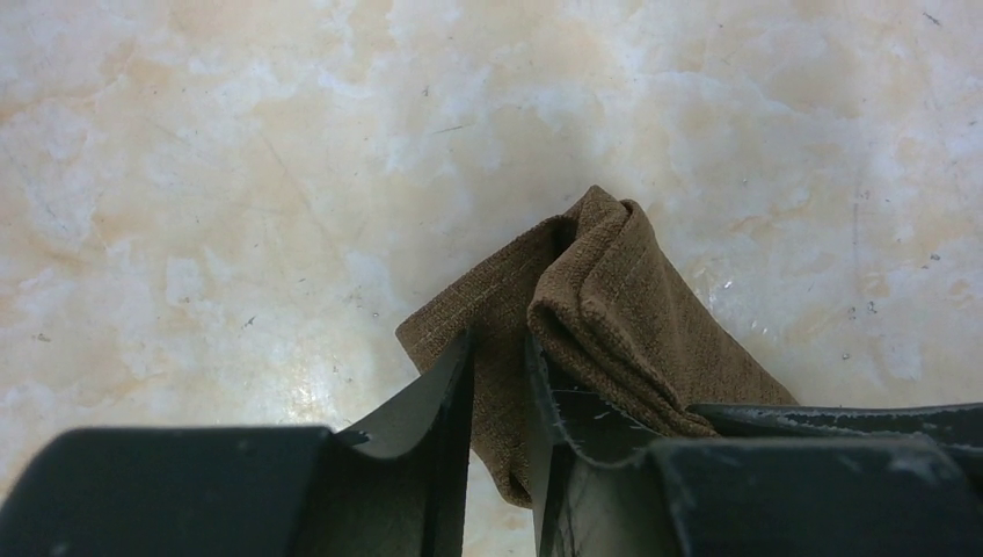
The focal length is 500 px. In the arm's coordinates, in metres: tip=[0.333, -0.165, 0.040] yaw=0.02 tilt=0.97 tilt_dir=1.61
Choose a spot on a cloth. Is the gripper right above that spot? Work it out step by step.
Cloth: at (582, 284)
Spot straight below the gripper: (499, 343)
Offset right in the picture ≈ 0.019 m
Offset up in the picture ≈ 0.014 m
Picture right, in the arm's axes = (cos(yaw), sin(yaw)) = (cos(0.02), sin(0.02)) = (1.000, 0.020)
Picture up, in the arm's axes = (-sin(yaw), cos(yaw)) = (-0.020, 1.000)
Move = offset right × picture right + offset up × picture up = 0.019 × (1.000, 0.020) + 0.014 × (-0.020, 1.000) = (0.019, 0.014) m
Target = tip + move = (0.333, -0.165) + (0.019, 0.014) = (0.352, -0.151) m
Distance to move = √(0.019² + 0.014²) = 0.024 m
Lined up (within 0.02 m)? 0.024 ≥ 0.02, so no
